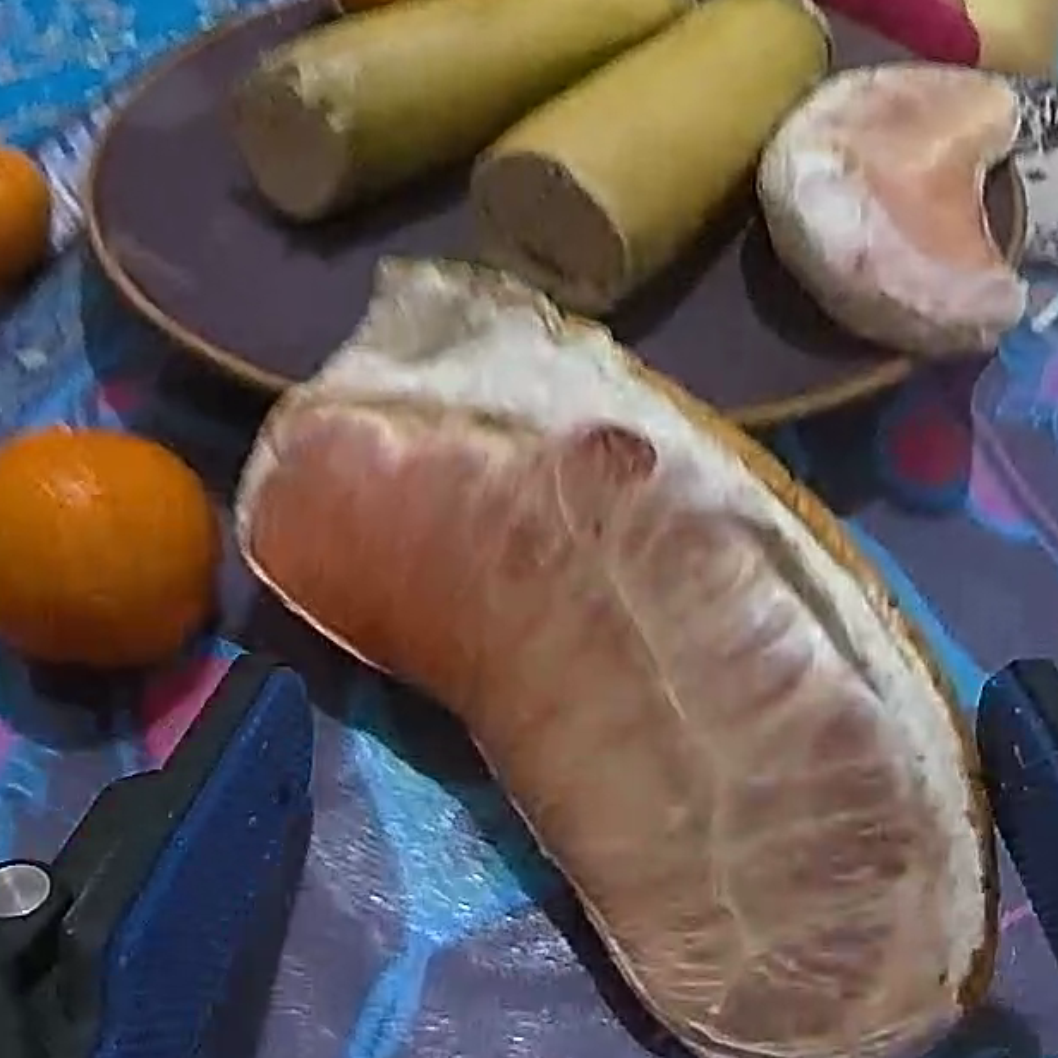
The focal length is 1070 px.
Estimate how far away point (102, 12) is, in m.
0.300
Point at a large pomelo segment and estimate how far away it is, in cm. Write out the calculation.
Location: (650, 698)
Edge pixels: (505, 794), (825, 508)
Size in pixels = √((825 - 505)² + (794 - 508)²) = 429 px
Real size ≈ 4.9 cm
Depth = focal length · real size / size in pixels = 1070 · 4.9 / 429 = 12.2 cm
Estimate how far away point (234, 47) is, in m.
0.240
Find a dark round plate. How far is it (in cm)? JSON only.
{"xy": [189, 268], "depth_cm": 18.2}
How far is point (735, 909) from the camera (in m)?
0.105
